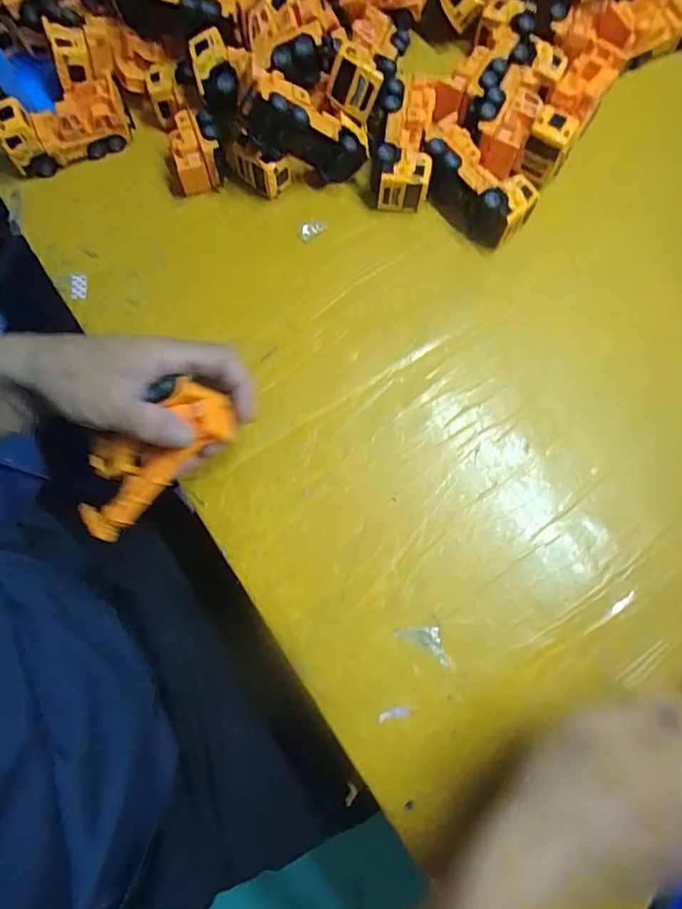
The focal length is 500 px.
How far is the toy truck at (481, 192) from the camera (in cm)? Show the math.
Opposite edges: (425, 135), (530, 215)
Real size ≈ 10.6 cm
Size in the image = sqrt((530 - 425)^2 + (215 - 135)^2) = 132 px
Distance = focal length * real size / size in the image = 500 * 10.6 / 132 = 40.2 cm
